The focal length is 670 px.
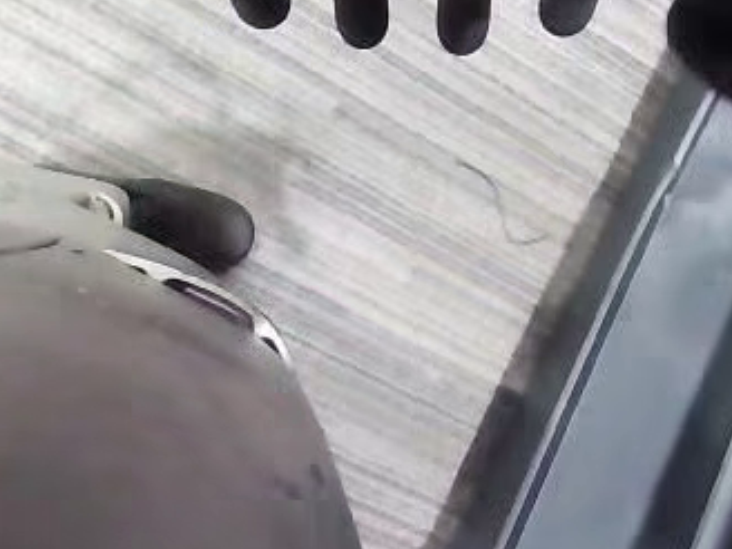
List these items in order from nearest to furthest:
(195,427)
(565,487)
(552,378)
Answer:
1. (195,427)
2. (565,487)
3. (552,378)

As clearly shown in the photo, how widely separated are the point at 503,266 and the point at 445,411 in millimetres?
142

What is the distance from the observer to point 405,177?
0.615 metres

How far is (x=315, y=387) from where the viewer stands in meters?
0.618

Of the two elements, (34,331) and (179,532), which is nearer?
(179,532)

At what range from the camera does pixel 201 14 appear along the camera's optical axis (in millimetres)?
582

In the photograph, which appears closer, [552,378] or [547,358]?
[552,378]

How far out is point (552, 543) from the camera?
1.651 ft

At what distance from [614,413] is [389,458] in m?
0.212

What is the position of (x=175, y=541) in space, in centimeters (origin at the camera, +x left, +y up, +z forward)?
(2.8, -4.0, 11.3)

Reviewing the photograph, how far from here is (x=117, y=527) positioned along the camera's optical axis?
4.23 inches

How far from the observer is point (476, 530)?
571mm

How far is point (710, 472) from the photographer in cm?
52.2

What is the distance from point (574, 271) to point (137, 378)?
0.555 metres

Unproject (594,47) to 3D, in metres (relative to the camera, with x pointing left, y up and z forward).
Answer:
(-0.226, 0.222, 0.635)

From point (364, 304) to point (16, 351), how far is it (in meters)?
0.485

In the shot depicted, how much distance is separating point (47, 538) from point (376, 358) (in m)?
0.527

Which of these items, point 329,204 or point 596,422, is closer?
point 596,422

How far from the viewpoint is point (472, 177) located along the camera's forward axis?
0.624 m

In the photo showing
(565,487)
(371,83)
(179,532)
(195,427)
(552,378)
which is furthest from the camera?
(371,83)

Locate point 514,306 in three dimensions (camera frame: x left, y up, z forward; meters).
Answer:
(-0.141, -0.030, 0.637)

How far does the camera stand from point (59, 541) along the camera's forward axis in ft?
0.331

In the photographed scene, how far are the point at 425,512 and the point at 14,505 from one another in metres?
0.574
